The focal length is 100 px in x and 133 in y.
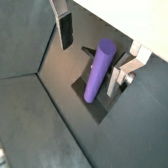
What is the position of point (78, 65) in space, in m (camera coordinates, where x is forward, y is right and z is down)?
(0.340, -0.012, -0.045)

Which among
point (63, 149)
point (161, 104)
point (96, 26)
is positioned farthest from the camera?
point (63, 149)

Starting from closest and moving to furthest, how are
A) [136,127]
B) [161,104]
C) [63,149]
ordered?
[161,104] → [136,127] → [63,149]

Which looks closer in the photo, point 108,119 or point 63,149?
point 108,119

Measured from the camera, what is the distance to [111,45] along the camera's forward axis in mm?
184

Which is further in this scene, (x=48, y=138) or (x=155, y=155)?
(x=48, y=138)

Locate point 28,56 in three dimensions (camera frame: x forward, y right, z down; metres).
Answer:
(0.411, -0.217, -0.083)

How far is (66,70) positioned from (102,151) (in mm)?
236

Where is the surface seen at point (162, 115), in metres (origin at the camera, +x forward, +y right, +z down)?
(0.235, 0.186, 0.056)

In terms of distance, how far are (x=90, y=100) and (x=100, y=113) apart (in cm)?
3.8

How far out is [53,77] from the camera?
15.90 inches

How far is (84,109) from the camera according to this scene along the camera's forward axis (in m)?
0.344

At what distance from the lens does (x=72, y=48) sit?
346 millimetres

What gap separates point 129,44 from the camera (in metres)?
0.257

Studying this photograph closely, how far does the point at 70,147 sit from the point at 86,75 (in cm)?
19.7

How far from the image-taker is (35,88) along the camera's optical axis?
43.0 centimetres

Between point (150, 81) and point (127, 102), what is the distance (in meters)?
0.065

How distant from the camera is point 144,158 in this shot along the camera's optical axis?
26.3 cm

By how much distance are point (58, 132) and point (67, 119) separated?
50 millimetres

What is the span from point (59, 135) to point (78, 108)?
0.107m

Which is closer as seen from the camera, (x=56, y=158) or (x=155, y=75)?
(x=155, y=75)

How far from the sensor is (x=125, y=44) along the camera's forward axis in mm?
261

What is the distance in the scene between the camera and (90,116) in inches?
13.17
